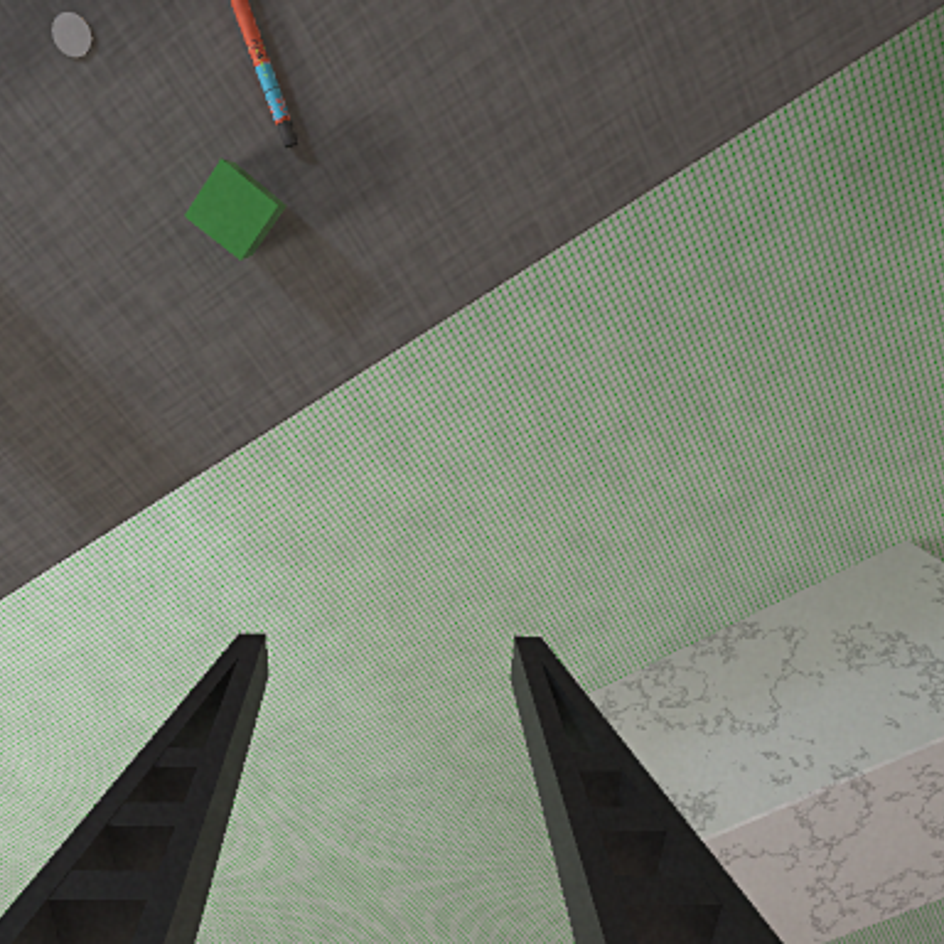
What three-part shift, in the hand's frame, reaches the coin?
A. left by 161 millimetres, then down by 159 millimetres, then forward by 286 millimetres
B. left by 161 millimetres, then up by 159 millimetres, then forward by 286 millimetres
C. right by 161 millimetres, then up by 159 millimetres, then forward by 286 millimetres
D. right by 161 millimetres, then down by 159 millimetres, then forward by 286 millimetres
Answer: B.
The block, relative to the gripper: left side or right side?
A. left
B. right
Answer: A.
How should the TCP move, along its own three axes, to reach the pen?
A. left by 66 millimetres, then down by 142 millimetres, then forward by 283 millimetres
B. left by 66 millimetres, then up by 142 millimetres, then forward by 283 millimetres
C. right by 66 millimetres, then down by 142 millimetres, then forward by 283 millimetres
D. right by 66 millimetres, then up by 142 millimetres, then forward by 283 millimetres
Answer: B.
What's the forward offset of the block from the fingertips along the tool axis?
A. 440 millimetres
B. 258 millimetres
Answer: B.
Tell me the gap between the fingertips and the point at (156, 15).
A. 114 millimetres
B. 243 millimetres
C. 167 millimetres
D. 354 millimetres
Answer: D.
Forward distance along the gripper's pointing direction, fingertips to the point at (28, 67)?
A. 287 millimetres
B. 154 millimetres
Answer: A.
